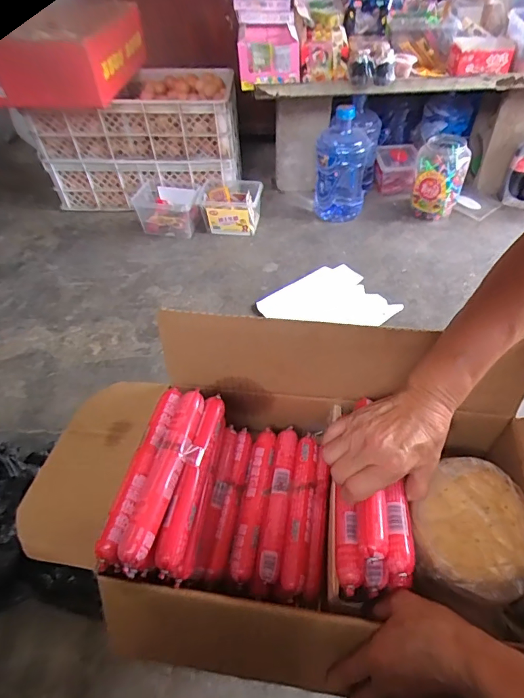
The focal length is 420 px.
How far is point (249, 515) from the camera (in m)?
0.456
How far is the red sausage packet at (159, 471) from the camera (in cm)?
38.4
